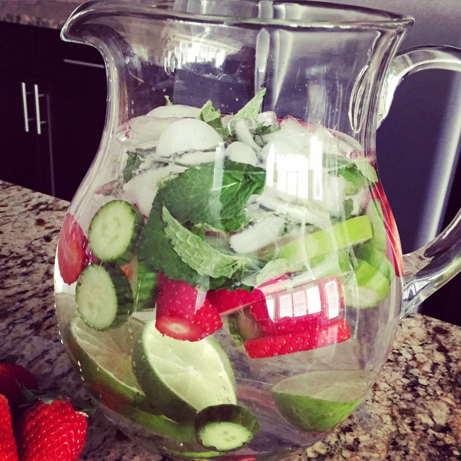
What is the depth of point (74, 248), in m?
0.40
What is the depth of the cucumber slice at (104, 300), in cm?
36.5
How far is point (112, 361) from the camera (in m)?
0.38
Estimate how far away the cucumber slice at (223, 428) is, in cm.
36.6
